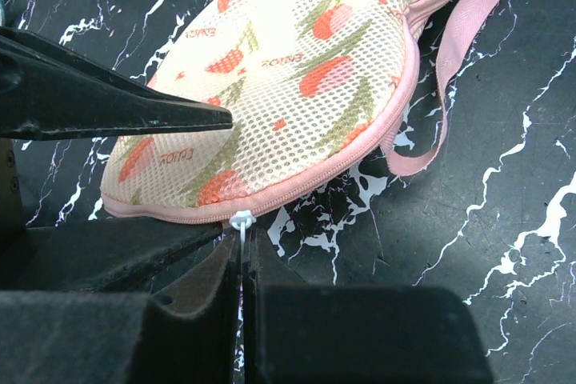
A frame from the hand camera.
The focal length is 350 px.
Prompt: Which side of the frame, right or left, holds the thin pink strap at 462,26?
Response: right

Prompt: Suppose the thin pink strap at 462,26 gets flicked horizontally so it leaves the picture as soon as possible. Does it go right or left?
Response: right

